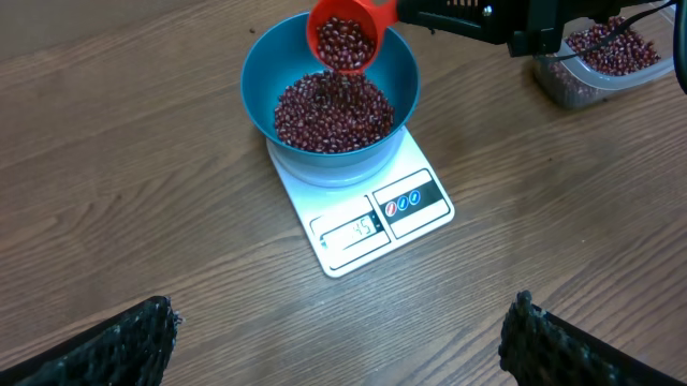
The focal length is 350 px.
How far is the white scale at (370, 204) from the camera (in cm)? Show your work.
Physical size ≈ 15.1 cm
Opposite edges: (297, 212), (422, 153)
Apparent size = √((422 − 297)² + (212 − 153)²) = 138 px
Depth = focal length × physical size / apparent size = 350 × 15.1 / 138 = 38.3 cm
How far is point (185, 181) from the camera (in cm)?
39.9
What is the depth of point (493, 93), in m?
0.445
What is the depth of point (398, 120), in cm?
35.5
